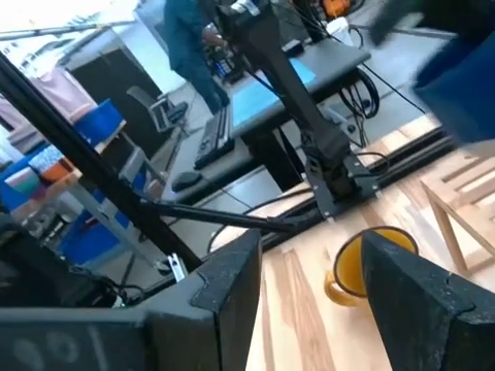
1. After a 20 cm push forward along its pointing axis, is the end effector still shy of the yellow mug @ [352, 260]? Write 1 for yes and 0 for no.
1
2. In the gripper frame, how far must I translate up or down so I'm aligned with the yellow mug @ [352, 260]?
down by 20.4 cm
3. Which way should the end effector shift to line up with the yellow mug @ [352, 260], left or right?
right
